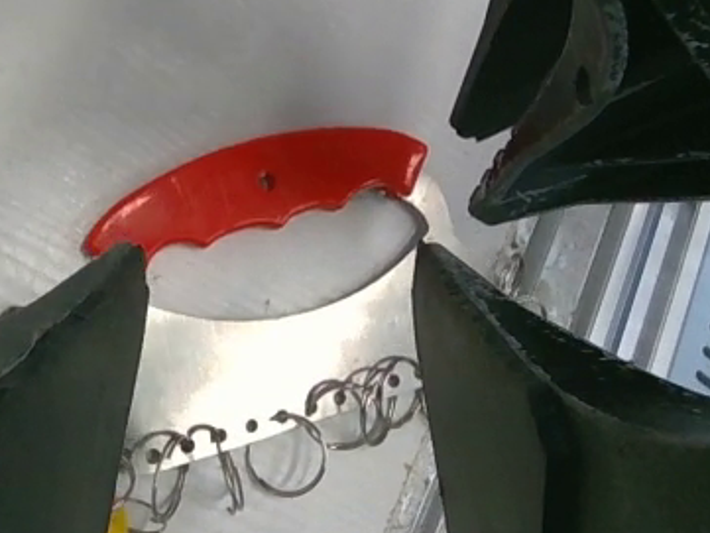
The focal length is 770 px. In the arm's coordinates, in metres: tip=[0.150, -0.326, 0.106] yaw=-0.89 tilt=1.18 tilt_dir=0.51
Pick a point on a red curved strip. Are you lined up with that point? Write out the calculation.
Red curved strip: at (262, 181)
Going straight down, the gripper lands at: (167, 300)
Offset right in the picture ≈ 0.029 m
Offset up in the picture ≈ 0.039 m
Picture right, in the arm's axes = (cos(yaw), sin(yaw)) = (cos(-0.89), sin(-0.89)) = (0.629, -0.777)
Picture up, in the arm's axes = (-sin(yaw), cos(yaw)) = (0.777, 0.629)
Move = offset right × picture right + offset up × picture up = 0.029 × (0.629, -0.777) + 0.039 × (0.777, 0.629) = (0.049, 0.002) m
Target = tip + move = (0.150, -0.326) + (0.049, 0.002) = (0.199, -0.324) m
Distance to move = √(0.049² + 0.002²) = 0.049 m
Lined up (within 0.02 m)? 0.049 ≥ 0.02, so no
